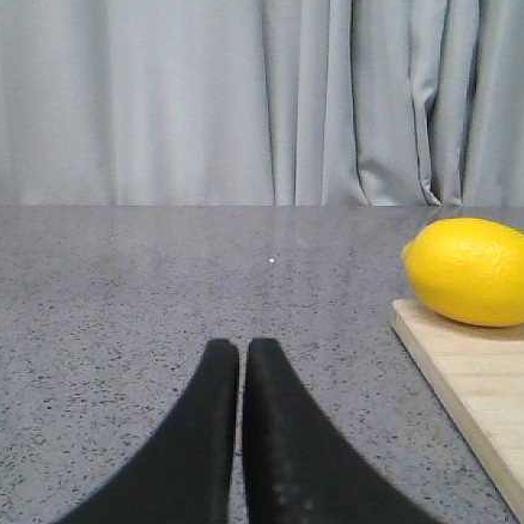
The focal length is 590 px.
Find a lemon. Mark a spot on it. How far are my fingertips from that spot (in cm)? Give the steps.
Where the fingertips would meet: at (241, 380), depth ≈ 11.6 cm
Lemon: at (477, 272), depth ≈ 33.8 cm
Forward = object depth - fingertip depth = 33.8 - 11.6 = 22.2 cm
Right of the fingertips ≈ 13.4 cm
Down from the fingertips ≈ 0.1 cm
Distance = √(forward² + right² + down²) = √(22.2² + 13.4² + 0.1²) = 25.9 cm
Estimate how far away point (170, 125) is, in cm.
70.2
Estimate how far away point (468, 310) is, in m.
0.345
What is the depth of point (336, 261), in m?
0.531
